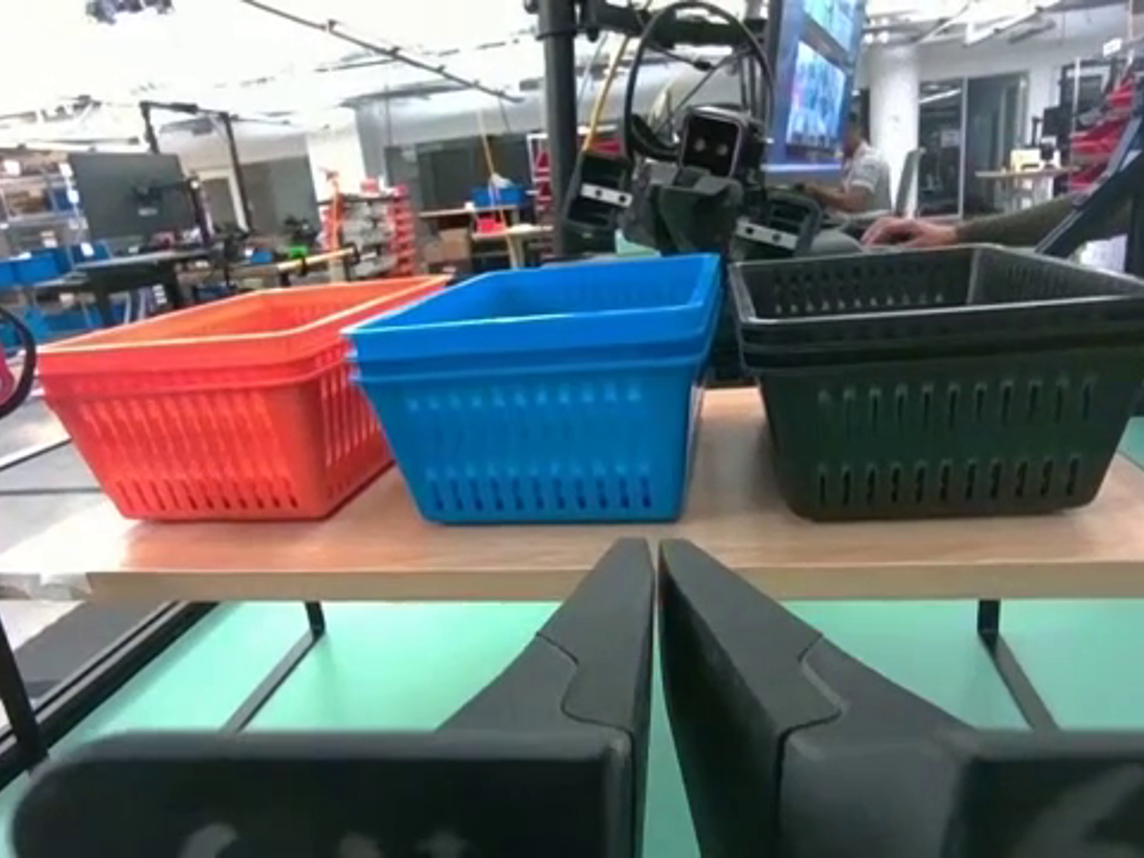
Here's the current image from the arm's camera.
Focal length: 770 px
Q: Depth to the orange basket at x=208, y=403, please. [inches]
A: around 11.7 in
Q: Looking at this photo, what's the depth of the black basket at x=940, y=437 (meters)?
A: around 0.253 m
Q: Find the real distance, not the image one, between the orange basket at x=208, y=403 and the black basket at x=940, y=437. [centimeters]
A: around 26.7 cm
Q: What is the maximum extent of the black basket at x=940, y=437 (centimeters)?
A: around 10.9 cm
